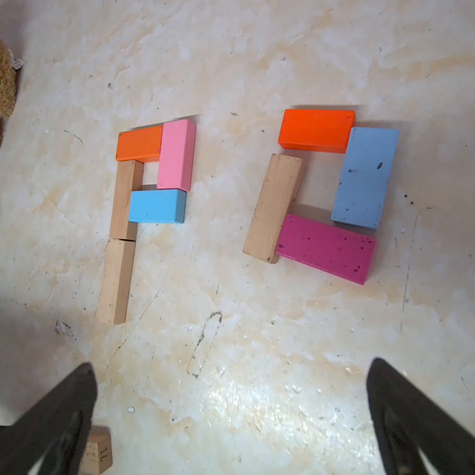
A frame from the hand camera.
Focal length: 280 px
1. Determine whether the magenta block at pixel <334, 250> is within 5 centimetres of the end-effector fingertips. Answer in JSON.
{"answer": false}
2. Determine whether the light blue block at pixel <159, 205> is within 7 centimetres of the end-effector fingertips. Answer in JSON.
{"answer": false}
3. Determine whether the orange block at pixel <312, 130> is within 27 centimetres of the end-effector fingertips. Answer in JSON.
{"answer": true}
